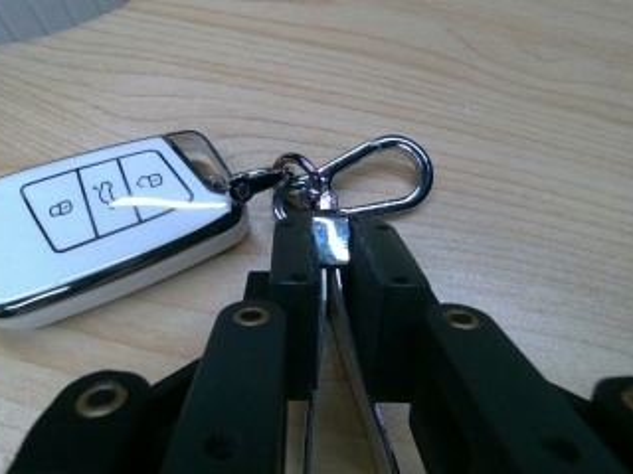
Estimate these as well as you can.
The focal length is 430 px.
how far away is the point at (448, 234) from the white car key fob located at (90, 232)
=> 9.2 centimetres.
The white car key fob located at (90, 232) or the point at (513, 139): which one is farther away from the camera?
=> The point at (513, 139).
Which one's further back, the point at (376, 419) or the point at (501, 257)?
=> The point at (501, 257).
How far do you reckon the point at (513, 139) is from the point at (529, 293)?
=> 5.0 centimetres.
